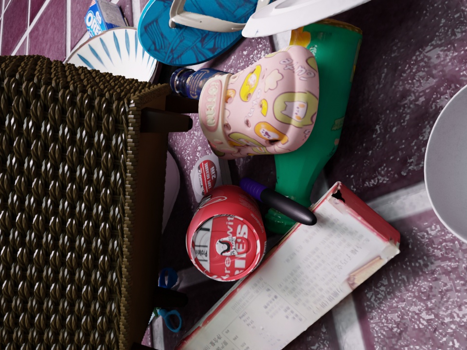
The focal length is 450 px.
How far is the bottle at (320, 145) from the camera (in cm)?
44.7
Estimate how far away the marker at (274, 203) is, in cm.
42.0
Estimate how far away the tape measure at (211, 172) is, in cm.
58.5
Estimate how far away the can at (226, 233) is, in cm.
46.2
